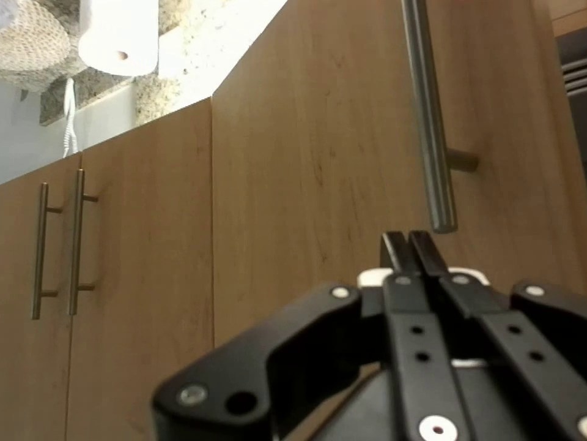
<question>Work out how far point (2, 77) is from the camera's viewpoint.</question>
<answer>136.7 centimeters</answer>
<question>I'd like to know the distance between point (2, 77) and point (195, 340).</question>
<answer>124.5 centimeters</answer>
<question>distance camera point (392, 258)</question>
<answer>14.6 centimeters</answer>
